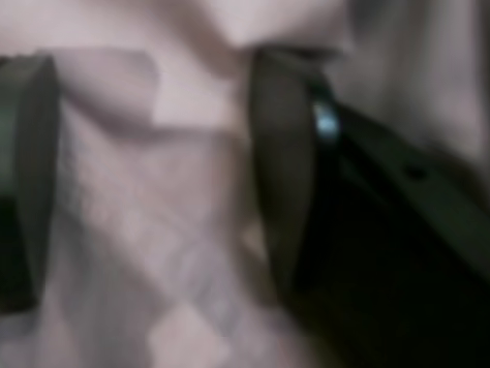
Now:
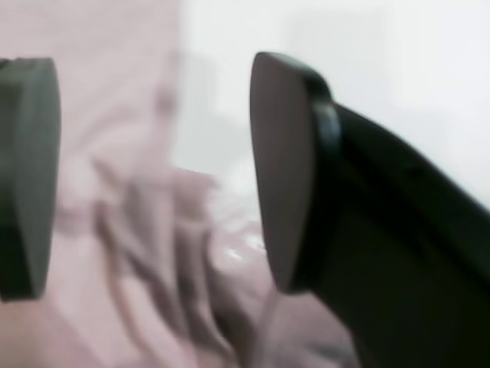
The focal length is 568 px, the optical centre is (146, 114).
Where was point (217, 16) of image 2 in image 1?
out of view
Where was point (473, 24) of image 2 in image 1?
out of view
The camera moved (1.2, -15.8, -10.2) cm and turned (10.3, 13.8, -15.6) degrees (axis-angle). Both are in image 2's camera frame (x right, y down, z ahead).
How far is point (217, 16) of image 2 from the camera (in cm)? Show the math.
In image 1: out of view, so can't triangulate
Depth ≈ 24.4 cm
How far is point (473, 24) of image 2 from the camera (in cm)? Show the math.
In image 1: out of view, so can't triangulate
Depth ≈ 24.7 cm
